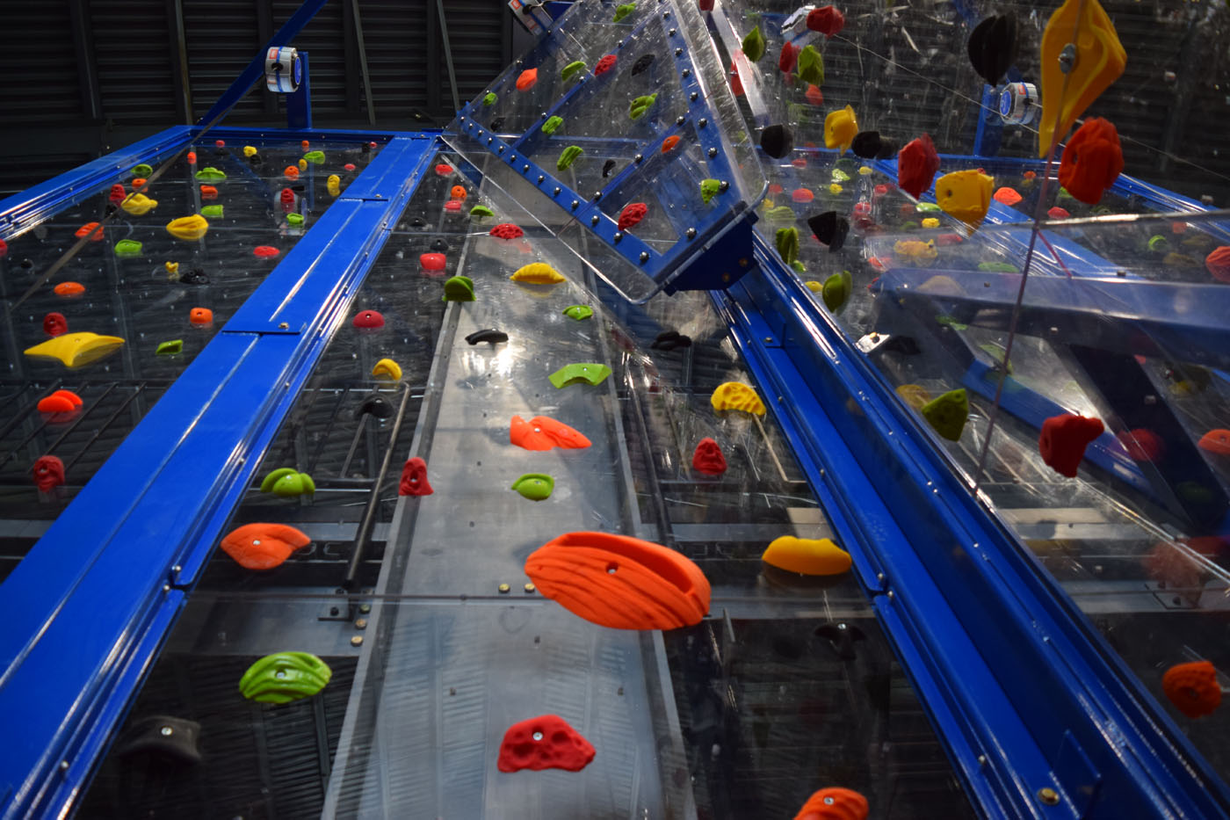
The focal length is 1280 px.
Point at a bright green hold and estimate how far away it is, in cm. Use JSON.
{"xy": [285, 678], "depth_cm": 178.5}
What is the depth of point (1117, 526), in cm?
176.6
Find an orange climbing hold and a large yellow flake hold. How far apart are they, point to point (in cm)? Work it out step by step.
Orange climbing hold: pixel (618, 581), depth ≈ 197.4 cm
Large yellow flake hold: pixel (75, 349), depth ≈ 271.8 cm
Offset across the image ≈ 121.4 cm
Depth offset = 271.8 − 197.4 = 74.4 cm
Total distance = √(offset across the image² + depth offset²) = √(121.4² + 74.4²) = 142.4 cm
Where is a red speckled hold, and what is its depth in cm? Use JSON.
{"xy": [544, 746], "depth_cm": 170.1}
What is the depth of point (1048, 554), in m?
1.808
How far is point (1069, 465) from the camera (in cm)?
180.8
